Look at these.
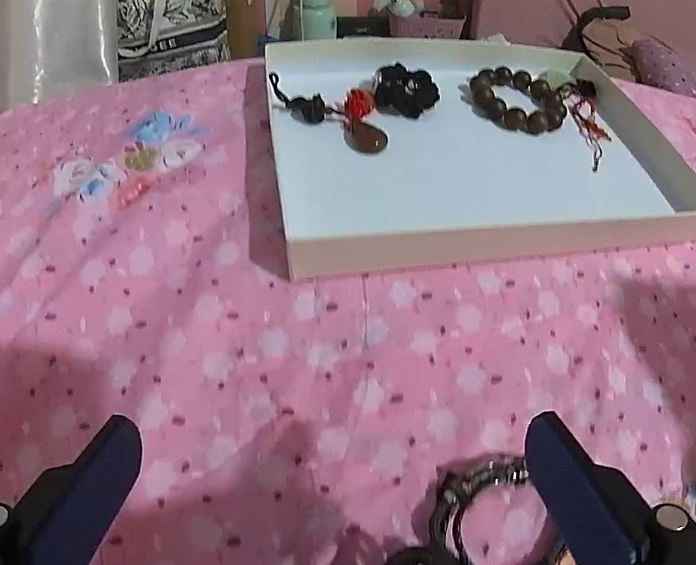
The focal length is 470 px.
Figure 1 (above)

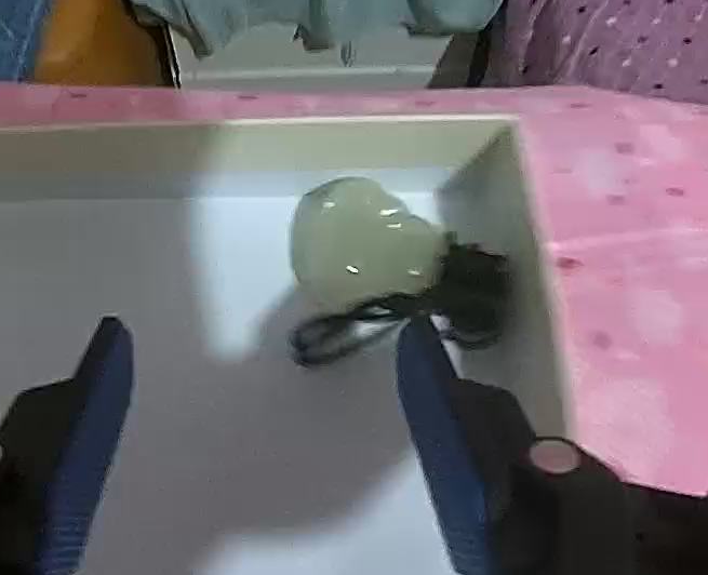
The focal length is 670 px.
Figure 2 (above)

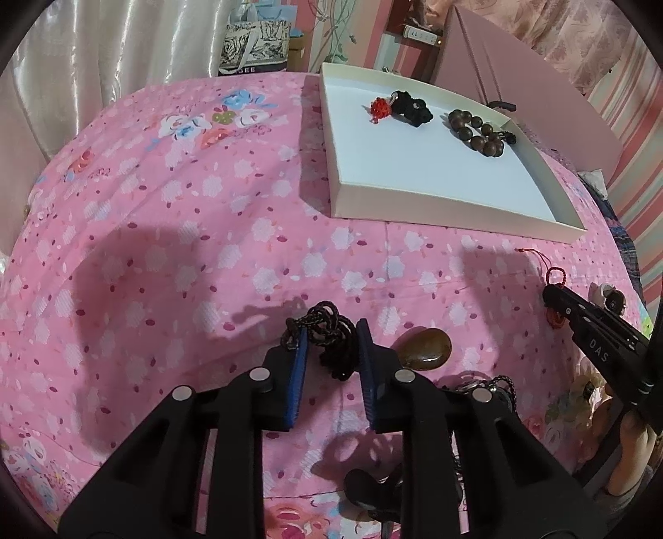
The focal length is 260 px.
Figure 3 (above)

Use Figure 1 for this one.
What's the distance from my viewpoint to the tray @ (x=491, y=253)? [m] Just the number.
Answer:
0.267
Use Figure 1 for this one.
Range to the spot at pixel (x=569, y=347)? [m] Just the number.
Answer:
0.240
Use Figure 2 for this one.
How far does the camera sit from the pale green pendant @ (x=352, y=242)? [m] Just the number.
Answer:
0.166
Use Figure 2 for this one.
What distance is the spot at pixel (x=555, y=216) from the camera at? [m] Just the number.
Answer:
0.180
